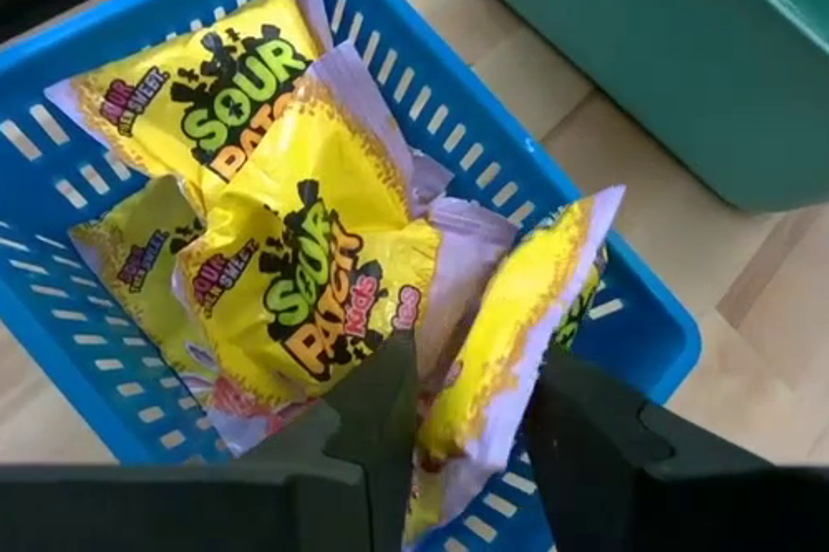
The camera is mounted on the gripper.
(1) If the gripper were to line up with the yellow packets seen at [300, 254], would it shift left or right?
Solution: Going by the photo, left.
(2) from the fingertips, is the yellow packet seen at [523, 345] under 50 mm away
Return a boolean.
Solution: true
